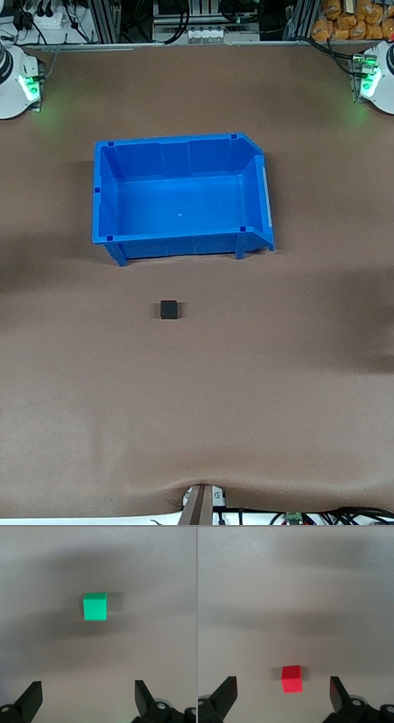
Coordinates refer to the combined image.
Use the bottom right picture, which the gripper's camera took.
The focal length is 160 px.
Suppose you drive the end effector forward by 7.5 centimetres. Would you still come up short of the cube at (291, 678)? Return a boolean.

True

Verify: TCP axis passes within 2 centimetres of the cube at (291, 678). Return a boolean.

False

